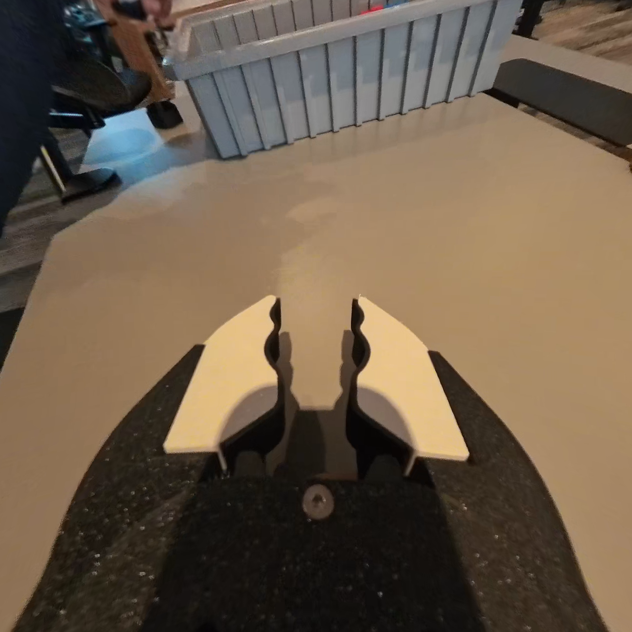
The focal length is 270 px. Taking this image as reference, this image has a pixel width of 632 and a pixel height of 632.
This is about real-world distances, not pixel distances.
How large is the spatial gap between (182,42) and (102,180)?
20.7 centimetres

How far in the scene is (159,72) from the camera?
2118 millimetres

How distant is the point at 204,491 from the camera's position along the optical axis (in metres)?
0.051

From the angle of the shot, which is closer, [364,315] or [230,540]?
[230,540]

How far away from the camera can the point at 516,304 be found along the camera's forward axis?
0.607 ft

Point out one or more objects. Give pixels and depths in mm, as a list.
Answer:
- bare desk (444, 222): 238 mm

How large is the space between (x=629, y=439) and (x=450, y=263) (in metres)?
0.141

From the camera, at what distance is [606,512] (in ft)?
0.401

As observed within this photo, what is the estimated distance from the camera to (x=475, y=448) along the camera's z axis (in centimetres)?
6.4

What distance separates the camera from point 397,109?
35.6cm

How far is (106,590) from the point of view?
0.129 feet

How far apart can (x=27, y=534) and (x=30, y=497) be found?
1.9 centimetres

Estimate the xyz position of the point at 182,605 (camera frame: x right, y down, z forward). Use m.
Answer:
(-0.019, 0.042, 0.038)

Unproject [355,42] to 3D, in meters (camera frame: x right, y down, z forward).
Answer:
(0.043, -0.298, 0.289)

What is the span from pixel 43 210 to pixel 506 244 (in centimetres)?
281.0

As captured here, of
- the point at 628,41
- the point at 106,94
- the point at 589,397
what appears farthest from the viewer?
the point at 628,41

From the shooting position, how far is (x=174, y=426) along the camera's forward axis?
0.066 m

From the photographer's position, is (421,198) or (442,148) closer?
(421,198)
